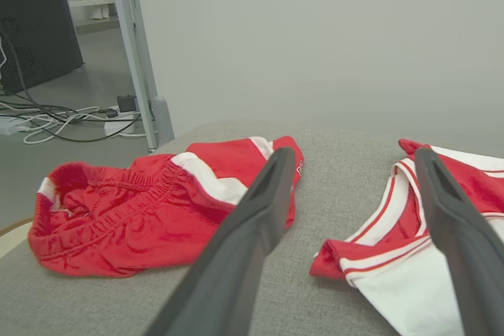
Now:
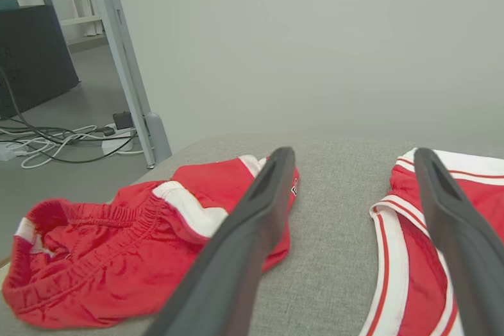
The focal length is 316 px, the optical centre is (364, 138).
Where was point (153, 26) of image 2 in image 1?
[167, 12]
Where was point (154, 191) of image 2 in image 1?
[172, 159]
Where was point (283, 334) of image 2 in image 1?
[286, 290]
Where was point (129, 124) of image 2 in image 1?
[133, 108]
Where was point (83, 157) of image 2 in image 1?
[85, 136]
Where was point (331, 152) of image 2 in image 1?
[334, 141]
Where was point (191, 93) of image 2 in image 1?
[198, 80]
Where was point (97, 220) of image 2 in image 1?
[118, 183]
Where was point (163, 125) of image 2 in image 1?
[168, 109]
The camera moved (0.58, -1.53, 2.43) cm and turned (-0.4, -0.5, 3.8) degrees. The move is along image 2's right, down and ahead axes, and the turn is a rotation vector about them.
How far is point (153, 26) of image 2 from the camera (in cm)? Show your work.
Match in image 1: (167, 12)
Lens distortion: small
With the camera's turn undone = (167, 12) rotated by (0.4, 0.5, -3.8) degrees = (162, 23)
Parallax in x = 162 − 153 = 9 px, too small to triangulate
Depth ≈ 73.2 cm
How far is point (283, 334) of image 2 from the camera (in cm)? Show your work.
Match in image 1: (286, 290)
Lens distortion: small
With the camera's turn undone = (286, 290) rotated by (0.4, 0.5, -3.8) degrees = (299, 292)
Parallax in y = 292 − 334 = -42 px
Pixels from centre = 292 − 138 = 154 px
Depth = (focal length × move down − pixels from centre × move ahead) ÷ parallax = (316 × (-1.53) − 154 × 2.43) ÷ (-42) = (-483.48 − 374.22) ÷ (-42) = -857.7 ÷ (-42) = 20.4 cm
